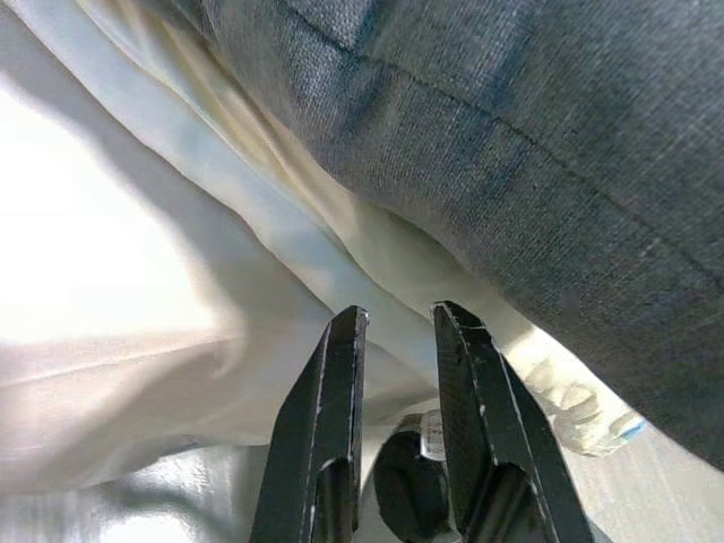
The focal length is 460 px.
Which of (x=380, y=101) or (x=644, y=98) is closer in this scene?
(x=644, y=98)

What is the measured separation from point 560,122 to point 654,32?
0.62 inches

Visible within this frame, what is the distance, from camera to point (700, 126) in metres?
0.063

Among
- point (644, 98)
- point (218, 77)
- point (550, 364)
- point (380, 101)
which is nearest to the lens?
point (644, 98)

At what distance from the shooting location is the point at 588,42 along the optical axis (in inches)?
2.61

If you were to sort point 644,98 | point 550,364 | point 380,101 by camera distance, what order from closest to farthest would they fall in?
point 644,98 → point 380,101 → point 550,364

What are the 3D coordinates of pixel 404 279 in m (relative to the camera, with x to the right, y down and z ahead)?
(0.013, 0.004, 0.157)

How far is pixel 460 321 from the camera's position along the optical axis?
0.287 ft

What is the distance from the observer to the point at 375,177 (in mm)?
95

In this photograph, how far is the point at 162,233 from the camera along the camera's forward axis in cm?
16.9

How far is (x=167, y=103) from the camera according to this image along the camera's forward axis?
0.179 metres

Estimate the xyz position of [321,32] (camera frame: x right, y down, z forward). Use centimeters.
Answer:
(-0.8, -4.3, 8.4)

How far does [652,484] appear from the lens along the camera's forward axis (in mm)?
890

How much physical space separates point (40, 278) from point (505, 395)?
0.146 meters

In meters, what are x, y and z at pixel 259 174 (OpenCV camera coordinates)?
(-0.040, -0.035, 0.174)

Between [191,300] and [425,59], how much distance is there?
129 mm

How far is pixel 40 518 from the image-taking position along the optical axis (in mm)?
455

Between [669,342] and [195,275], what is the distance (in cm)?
14.9

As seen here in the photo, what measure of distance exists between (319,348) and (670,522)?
1078 millimetres

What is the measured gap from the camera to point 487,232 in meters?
0.089

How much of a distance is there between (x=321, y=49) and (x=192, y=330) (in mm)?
125

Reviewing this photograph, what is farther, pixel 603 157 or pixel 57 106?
pixel 57 106
